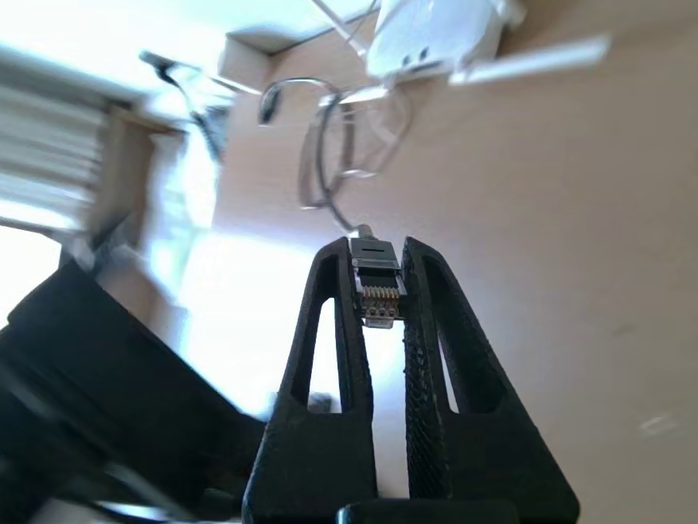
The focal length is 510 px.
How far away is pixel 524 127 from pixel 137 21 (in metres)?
0.874

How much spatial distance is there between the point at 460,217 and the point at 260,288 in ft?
1.525

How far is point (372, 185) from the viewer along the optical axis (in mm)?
642

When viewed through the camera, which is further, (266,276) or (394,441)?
(266,276)

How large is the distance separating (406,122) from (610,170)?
270 mm

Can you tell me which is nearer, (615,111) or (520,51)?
(615,111)

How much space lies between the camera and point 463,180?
1.667ft

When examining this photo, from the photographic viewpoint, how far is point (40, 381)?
7.22 inches

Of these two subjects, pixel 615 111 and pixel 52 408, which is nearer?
pixel 52 408

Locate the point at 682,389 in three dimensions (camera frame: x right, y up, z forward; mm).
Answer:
(202, -78, 316)

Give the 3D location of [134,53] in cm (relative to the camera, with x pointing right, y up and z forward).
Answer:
(-50.8, 49.0, 120.8)

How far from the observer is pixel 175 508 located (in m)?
0.196

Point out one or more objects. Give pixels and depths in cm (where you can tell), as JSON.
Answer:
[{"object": "ethernet cable", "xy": [376, 280]}, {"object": "tabletop", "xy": [619, 263], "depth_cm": 36.3}]

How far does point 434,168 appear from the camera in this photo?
0.547 m

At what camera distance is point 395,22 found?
1.981 feet

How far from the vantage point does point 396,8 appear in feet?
1.984

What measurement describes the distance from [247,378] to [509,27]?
25.32 inches

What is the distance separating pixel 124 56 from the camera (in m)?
1.253
